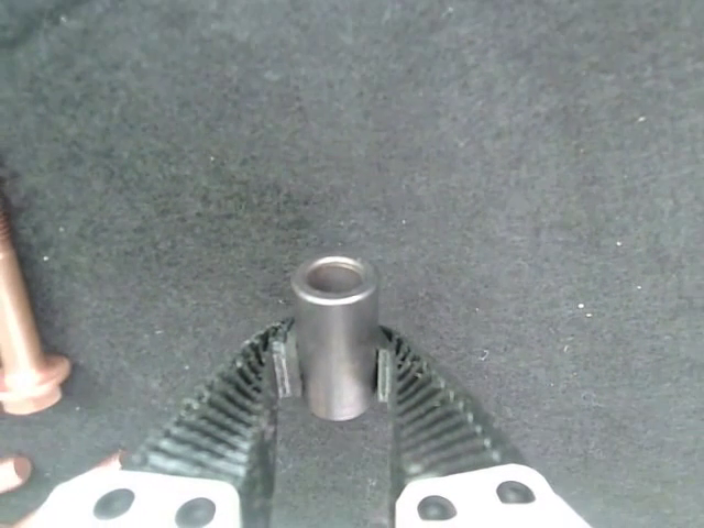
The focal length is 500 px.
[INFO] the spot at (342, 307) depth from viewpoint (mm): 103
[INFO] measured depth of the spot at (156, 125) (mm): 125
[INFO] distance from camera to the spot at (349, 353) (mm): 110
[INFO] viewer distance to the spot at (226, 204) (mm): 134
[INFO] the spot at (693, 501) depth from viewpoint (mm): 171
[INFO] estimated depth of the spot at (46, 431) (mm): 170
[INFO] dist the spot at (282, 448) to the spot at (46, 431) (mm): 80
[INFO] viewer distance to the spot at (282, 448) (mm): 169
